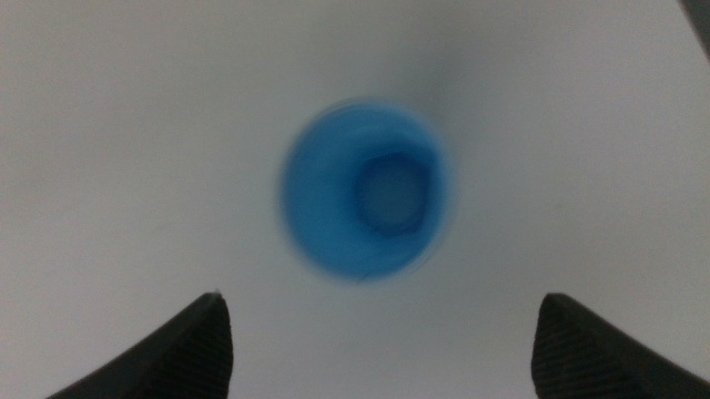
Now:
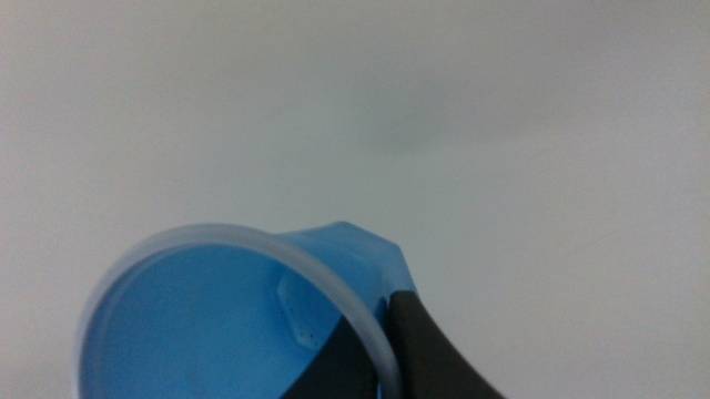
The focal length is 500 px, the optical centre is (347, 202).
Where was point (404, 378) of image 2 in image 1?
on the gripper
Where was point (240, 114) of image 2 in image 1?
[32, 234]
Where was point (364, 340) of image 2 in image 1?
on the gripper
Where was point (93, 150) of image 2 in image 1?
out of view
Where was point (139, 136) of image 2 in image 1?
out of view
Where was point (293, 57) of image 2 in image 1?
[57, 172]
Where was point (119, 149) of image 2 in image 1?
out of view
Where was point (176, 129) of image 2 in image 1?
out of view
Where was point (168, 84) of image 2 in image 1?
out of view
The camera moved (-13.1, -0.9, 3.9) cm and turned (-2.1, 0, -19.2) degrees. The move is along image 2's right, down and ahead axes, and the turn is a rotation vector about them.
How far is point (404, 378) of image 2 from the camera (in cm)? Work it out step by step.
Match in image 1: it moves with the camera, so can't triangulate
Depth ≈ 9.1 cm
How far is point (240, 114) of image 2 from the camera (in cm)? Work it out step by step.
Match in image 1: (32, 234)
Lens distortion: small
With the camera's turn undone = (32, 234) rotated by (2.1, 0, 19.2) degrees = (41, 110)
Shift in x = 41 − 240 = -199 px
Pixels from centre = 41 − 347 = -306 px
Depth = (focal length × move right − pixels from centre × move ahead) / shift = (500 × (-13.1) − (-306) × 3.9) / (-199) = (-6550 − (-1193.4)) / (-199) = -5356.6 / (-199) = 26.9 cm
